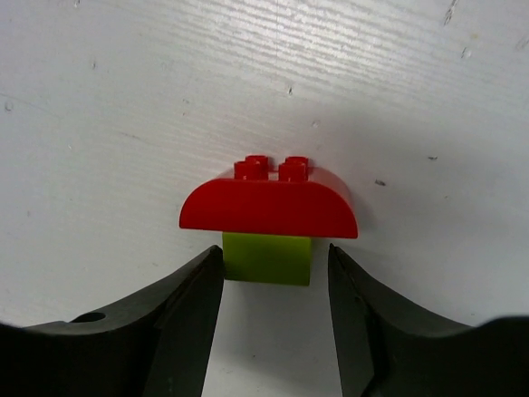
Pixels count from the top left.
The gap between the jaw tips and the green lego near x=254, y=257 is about 24mm.
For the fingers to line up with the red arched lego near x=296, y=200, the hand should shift 8mm to the right.
